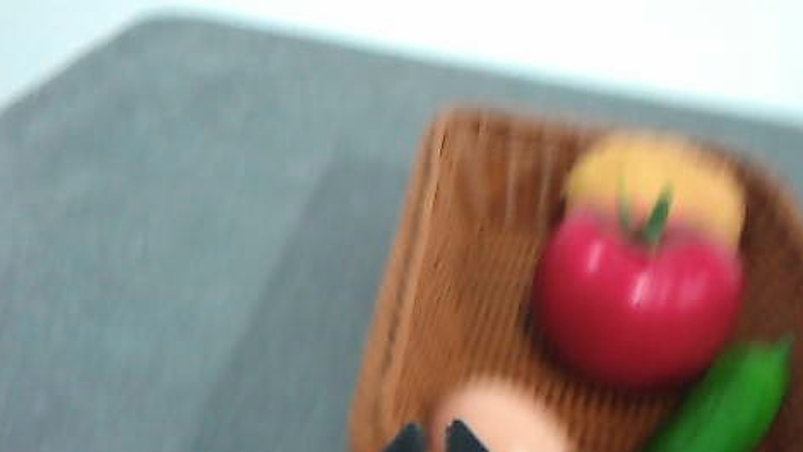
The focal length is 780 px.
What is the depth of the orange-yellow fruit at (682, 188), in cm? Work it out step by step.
Physical size ~ 9.4 cm
Edges: (576, 163), (746, 204)
Size in the image = sqrt((746 - 576)**2 + (204 - 163)**2) = 175 px
Distance from the camera = focal length * physical size / size in the image = 780 * 9.4 / 175 = 41.9 cm
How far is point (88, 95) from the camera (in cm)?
55.6
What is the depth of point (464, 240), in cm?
42.1
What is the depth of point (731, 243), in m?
0.408
